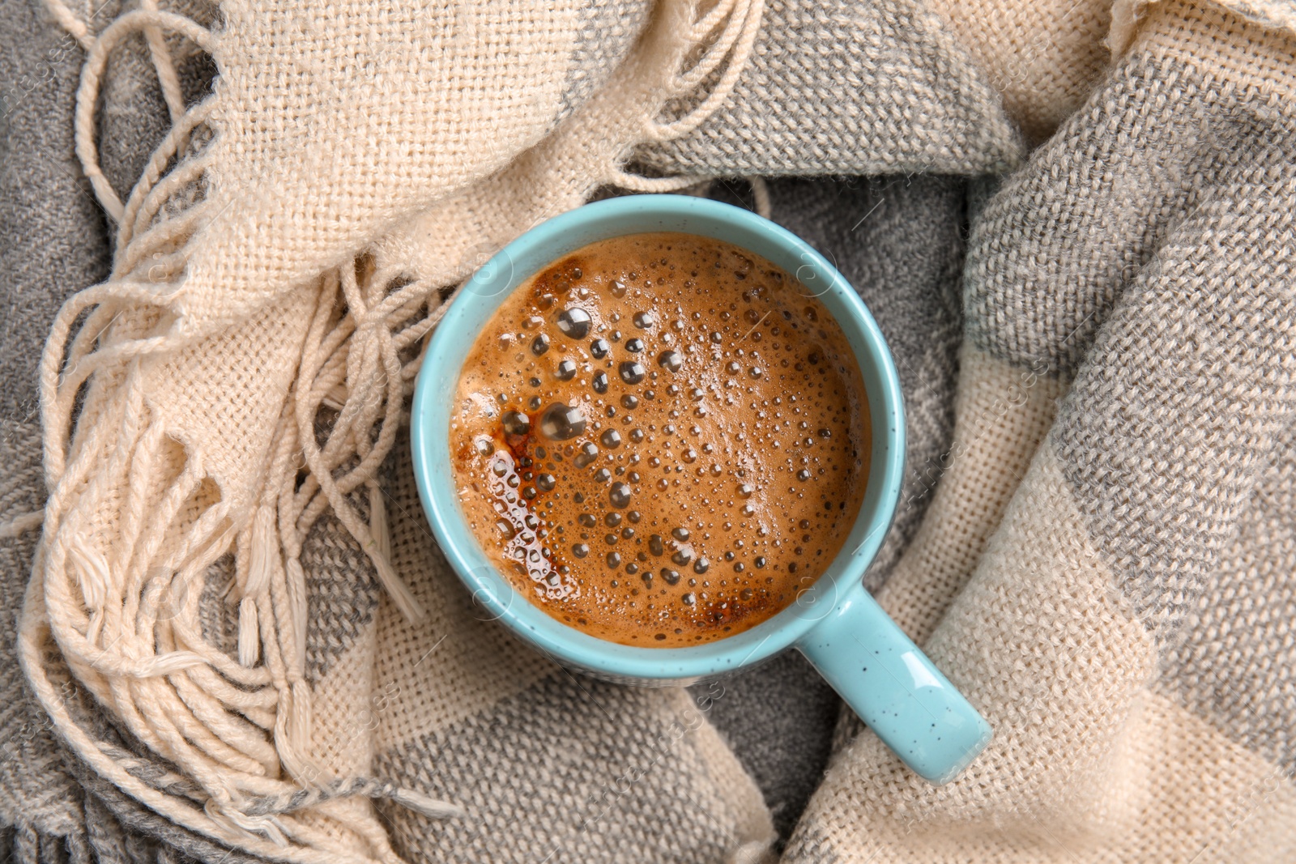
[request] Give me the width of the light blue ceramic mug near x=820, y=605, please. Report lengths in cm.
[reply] ~7.9 cm.
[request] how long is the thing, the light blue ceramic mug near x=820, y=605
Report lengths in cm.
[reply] ~12.1 cm.
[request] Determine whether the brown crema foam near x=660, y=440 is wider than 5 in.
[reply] No.
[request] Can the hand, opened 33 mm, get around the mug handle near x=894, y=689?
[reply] Yes.
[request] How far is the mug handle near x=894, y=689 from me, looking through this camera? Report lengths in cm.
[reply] ~23.0 cm.
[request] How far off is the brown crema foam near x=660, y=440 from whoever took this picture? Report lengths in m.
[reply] ~0.247 m.
